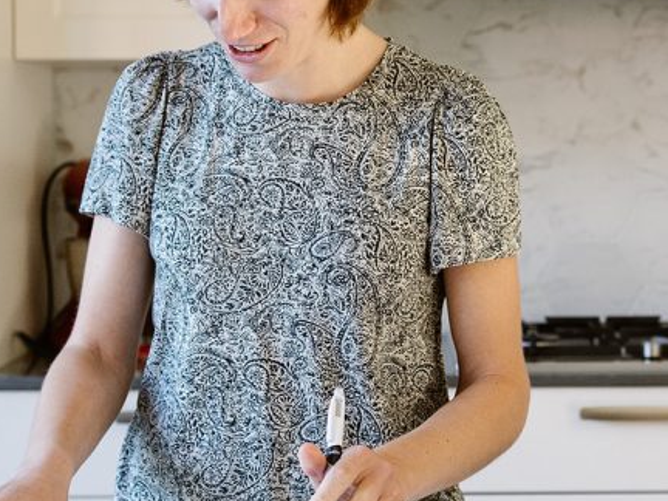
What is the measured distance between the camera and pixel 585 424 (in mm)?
2575

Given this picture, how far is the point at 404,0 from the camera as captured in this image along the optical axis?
3112 millimetres

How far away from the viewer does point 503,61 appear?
3.12 metres

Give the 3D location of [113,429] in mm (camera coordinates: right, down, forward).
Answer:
(-346, 282, 2627)

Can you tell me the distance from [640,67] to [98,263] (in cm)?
172

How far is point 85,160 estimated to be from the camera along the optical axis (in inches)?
123

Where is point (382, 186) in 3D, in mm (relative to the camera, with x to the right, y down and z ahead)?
(47, -62, 1576)

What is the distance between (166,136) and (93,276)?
6.2 inches

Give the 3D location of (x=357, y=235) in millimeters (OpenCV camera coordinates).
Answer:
(23, -14, 1567)

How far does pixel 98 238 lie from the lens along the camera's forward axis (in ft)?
5.39

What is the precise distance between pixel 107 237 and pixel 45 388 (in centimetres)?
16

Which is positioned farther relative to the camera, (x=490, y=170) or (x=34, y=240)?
(x=34, y=240)

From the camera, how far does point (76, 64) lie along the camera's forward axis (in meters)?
3.05

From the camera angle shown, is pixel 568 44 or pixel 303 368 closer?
pixel 303 368

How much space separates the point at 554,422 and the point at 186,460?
1115mm

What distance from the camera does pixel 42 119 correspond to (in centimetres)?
310

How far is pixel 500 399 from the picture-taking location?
150cm

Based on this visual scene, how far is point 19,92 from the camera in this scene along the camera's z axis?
9.61 feet

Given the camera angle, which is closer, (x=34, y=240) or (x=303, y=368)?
(x=303, y=368)

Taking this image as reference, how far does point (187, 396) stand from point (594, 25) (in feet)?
5.75

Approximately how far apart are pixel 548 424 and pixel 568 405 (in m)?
0.04
